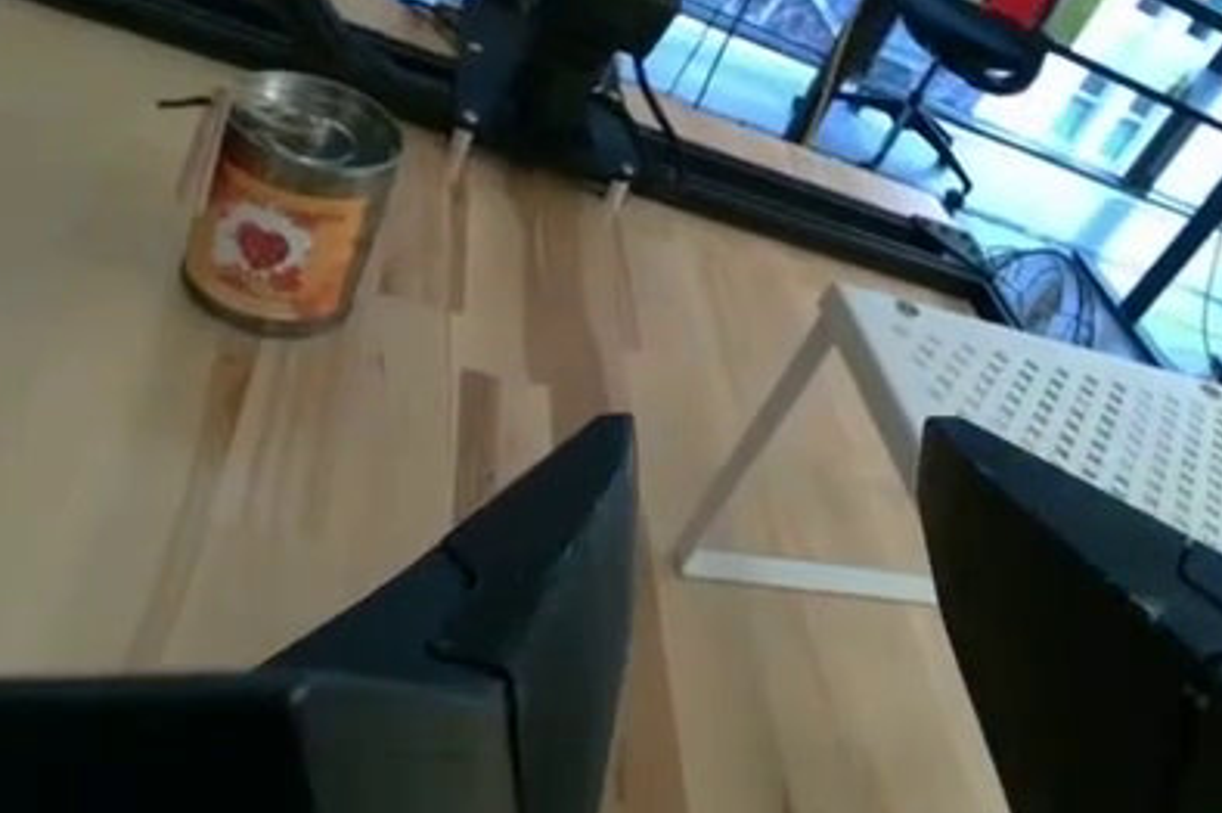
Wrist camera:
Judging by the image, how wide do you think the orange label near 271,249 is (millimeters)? It measures about 67 millimeters.
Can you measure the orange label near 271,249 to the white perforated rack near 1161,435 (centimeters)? Just about 36.4 centimeters.
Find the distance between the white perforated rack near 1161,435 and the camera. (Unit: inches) Looks like 15.2 inches.
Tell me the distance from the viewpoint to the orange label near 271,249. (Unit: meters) Maybe 0.413 meters.
